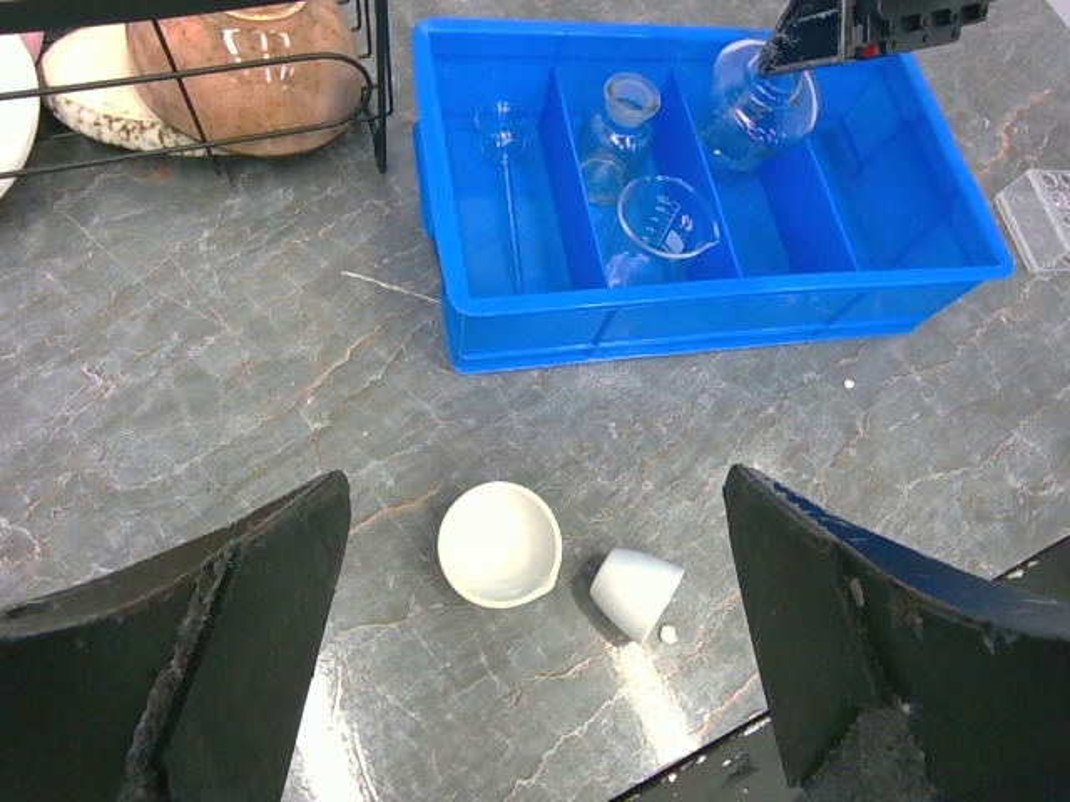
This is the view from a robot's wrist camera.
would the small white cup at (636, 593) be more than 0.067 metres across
no
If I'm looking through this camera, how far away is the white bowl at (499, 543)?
roughly 35.0 centimetres
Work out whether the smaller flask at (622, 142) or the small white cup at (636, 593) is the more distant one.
the smaller flask
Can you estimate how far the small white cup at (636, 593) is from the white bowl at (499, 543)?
roughly 7.6 centimetres
